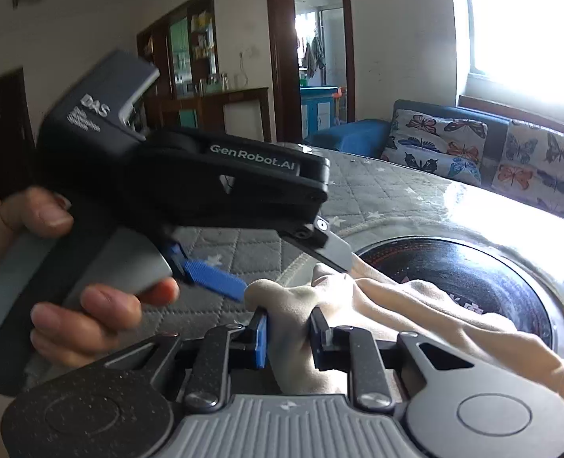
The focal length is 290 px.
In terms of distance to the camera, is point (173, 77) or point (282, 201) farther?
point (173, 77)

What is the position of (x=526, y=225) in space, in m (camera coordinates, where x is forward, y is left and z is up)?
(0.336, -0.376, 0.011)

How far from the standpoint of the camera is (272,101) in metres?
2.668

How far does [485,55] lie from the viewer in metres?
1.743

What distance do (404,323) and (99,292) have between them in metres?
0.178

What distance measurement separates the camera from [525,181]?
1.189 meters

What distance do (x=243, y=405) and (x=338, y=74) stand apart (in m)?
4.336

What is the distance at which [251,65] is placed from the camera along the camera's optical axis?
2627 mm

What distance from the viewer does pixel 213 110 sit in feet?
8.215

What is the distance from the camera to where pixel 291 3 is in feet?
7.294

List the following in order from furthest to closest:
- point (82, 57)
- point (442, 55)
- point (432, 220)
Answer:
1. point (82, 57)
2. point (442, 55)
3. point (432, 220)

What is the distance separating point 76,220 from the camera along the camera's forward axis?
0.373 feet

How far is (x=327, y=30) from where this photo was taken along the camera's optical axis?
3.473 metres

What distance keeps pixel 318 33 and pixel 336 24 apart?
0.315 meters

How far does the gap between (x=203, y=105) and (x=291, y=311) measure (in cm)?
261.2

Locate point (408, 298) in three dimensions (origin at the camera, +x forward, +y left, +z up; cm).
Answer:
(19.1, -8.9, -4.8)

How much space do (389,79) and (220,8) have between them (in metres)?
2.118

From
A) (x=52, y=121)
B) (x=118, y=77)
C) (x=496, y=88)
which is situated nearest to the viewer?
(x=52, y=121)

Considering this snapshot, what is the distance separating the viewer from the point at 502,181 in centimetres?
129.4

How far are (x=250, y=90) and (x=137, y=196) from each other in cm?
276.5

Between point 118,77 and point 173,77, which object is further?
point 173,77

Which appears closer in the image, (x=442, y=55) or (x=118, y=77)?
(x=118, y=77)

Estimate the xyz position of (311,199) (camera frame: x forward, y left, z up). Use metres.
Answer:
(0.127, -0.013, 0.013)
